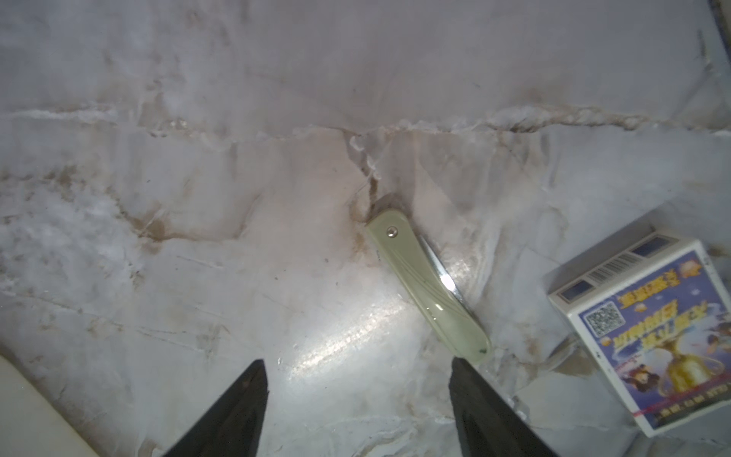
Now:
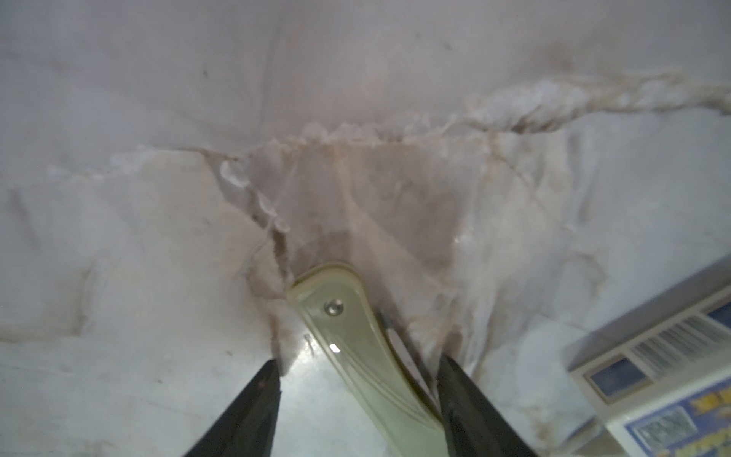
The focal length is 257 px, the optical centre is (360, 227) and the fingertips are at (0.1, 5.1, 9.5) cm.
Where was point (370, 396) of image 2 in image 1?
[419, 291]
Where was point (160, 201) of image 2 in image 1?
[312, 155]
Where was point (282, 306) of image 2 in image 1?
[366, 228]
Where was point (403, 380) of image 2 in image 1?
[439, 282]
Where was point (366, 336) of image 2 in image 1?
[413, 251]
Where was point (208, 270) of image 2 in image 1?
[327, 200]
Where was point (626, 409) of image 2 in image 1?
[579, 304]
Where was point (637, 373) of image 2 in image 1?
[588, 285]
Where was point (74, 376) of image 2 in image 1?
[222, 269]
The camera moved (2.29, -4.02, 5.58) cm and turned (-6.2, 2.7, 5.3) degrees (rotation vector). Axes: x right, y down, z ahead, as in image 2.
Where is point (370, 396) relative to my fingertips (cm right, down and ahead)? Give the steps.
In image 1: (419, 291)
Lens distortion: small
Without the rotation = (419, 291) rotated by (6.2, -2.7, -5.3) degrees = (410, 257)
Parallax in y = 257 - 396 = -139 px
Pixels from centre = 257 - 227 = 30 px
Depth = (focal length * move down - pixels from centre * move ahead) / parallax = (257 * (-4.02) - 30 * 5.58) / (-139) = (-1033.14 - 167.4) / (-139) = -1200.54 / (-139) = 8.6 cm
Right of the camera: about 0.3 cm
Down from the camera: about 5.3 cm
From the fingertips = (right, down, depth) - fingertips = (0.3, 5.3, 8.6) - (0.1, 5.1, 9.5) = (0.2, 0.2, -0.9) cm
Between the fingers? yes
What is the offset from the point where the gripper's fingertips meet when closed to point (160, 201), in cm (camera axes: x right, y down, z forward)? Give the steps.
In image 1: (312, 155)
Lens distortion: small
Without the rotation = (312, 155) rotated by (6.2, -2.7, -5.3) degrees = (289, 129)
Parallax in x = 289 - 160 = 129 px
Pixels from centre = 289 - 360 = -71 px
Depth = (focal length * move right - pixels from centre * move ahead) / parallax = (257 * 2.29 - (-71) * 5.58) / 129 = (588.53 - (-396.18)) / 129 = 984.71 / 129 = 7.6 cm
Right of the camera = (x - centre x) * depth / focal length = (160 - 360) * 7.6 / 257 = -5.9 cm
Down from the camera = (y - centre y) * depth / focal length = (201 - 227) * 7.6 / 257 = -0.8 cm
From the fingertips = (right, down, depth) - fingertips = (-5.9, -0.8, 7.6) - (0.1, 5.1, 9.5) = (-6.0, -5.9, -1.9) cm
Between the fingers? no
